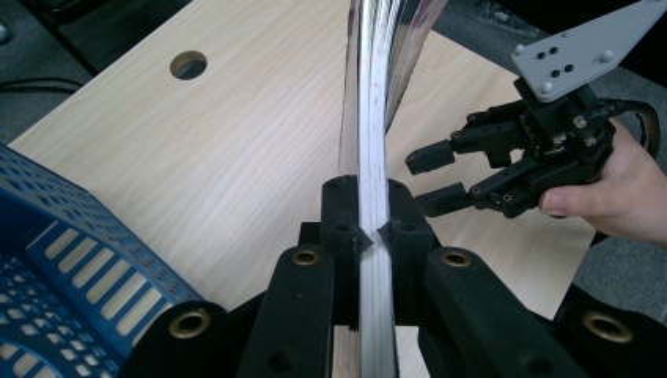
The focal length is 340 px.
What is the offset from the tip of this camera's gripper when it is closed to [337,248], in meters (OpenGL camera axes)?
(-0.009, -0.006, 0.033)

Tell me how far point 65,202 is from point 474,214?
0.38m

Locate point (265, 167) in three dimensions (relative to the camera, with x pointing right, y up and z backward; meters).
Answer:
(-0.078, 0.025, -0.393)

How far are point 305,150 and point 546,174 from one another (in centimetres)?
24.8

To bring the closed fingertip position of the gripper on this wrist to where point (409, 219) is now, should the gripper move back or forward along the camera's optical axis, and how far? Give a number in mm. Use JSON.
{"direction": "back", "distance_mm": 28}

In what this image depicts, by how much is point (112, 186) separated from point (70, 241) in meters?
0.07

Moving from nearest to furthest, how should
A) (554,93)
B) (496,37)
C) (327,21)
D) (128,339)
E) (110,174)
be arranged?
(554,93), (128,339), (110,174), (327,21), (496,37)

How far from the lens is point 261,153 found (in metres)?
0.40

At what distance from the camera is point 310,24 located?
0.47 metres

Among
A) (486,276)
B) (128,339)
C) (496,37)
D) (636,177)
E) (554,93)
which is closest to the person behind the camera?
(486,276)

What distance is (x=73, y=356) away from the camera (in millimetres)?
276

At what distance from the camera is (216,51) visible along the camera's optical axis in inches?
18.02

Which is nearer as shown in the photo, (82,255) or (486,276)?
(486,276)

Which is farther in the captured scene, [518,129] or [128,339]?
[128,339]

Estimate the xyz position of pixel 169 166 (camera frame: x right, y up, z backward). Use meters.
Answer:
(-0.191, 0.027, -0.395)

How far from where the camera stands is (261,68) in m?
0.45

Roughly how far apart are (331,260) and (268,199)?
315 millimetres

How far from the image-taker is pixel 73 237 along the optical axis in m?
0.36

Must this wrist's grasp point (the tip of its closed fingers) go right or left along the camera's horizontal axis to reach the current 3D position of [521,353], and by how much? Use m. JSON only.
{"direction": "right", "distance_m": 0.017}

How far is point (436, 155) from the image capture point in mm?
300

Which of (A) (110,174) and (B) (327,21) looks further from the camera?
(B) (327,21)

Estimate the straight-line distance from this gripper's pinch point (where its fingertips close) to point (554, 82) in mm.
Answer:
169

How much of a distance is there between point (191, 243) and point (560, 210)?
336mm

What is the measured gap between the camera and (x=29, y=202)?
0.21 metres

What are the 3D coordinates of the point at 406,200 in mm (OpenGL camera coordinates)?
(21, -3, -97)

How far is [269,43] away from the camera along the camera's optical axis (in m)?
0.46

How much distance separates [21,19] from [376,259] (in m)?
1.94
